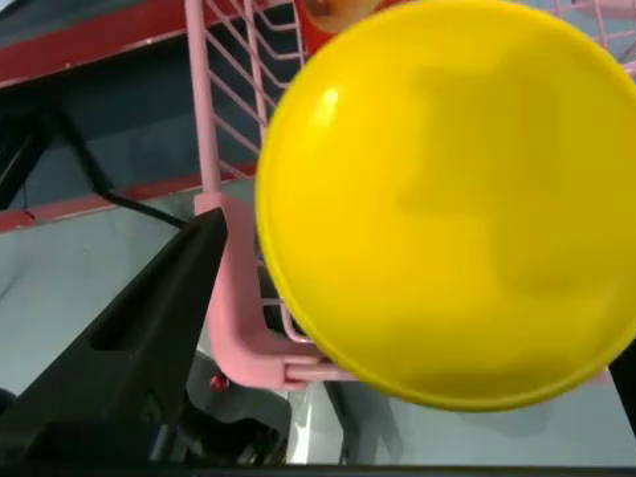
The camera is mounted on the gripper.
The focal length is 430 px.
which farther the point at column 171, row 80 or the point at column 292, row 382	point at column 171, row 80
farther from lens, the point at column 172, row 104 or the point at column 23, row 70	point at column 172, row 104
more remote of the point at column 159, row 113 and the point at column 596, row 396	point at column 159, row 113
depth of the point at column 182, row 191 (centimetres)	97.8
